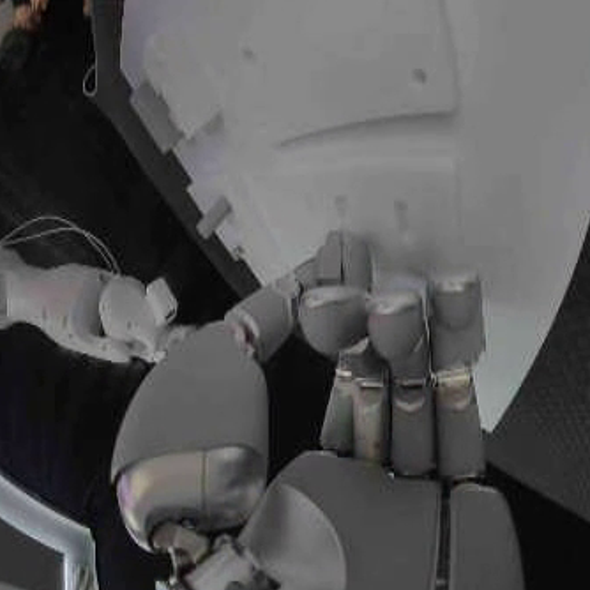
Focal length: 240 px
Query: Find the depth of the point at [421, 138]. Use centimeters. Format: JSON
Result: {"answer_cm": 8.0}
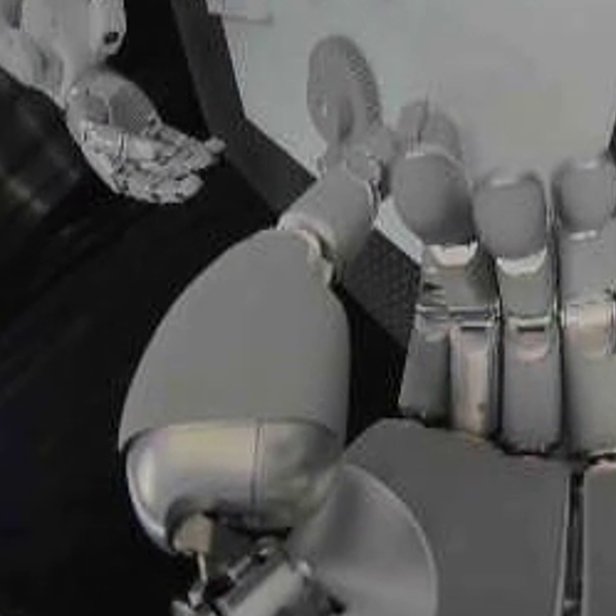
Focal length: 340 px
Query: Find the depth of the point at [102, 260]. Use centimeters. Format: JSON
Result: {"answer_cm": 117.4}
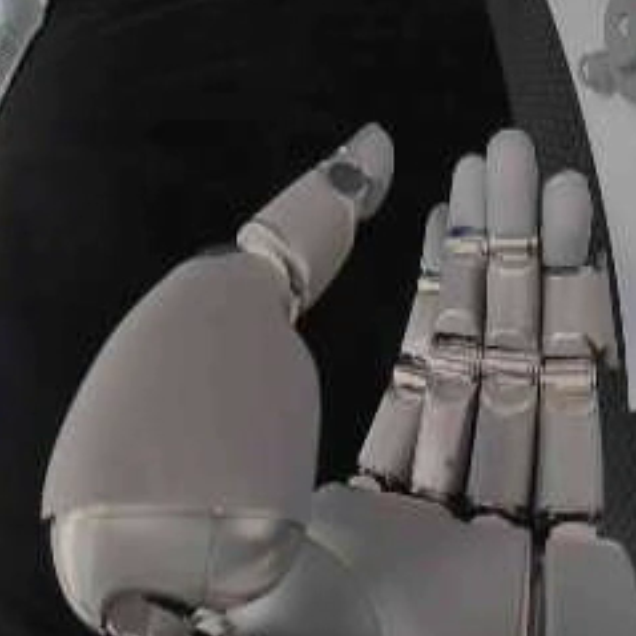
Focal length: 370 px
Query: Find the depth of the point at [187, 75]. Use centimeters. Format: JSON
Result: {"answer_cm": 86.3}
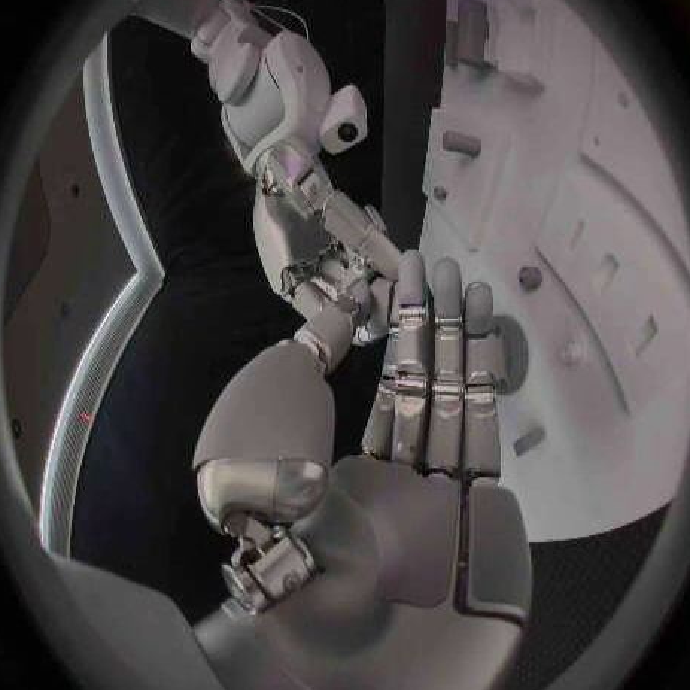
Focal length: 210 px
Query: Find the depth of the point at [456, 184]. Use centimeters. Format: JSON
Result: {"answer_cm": 17.9}
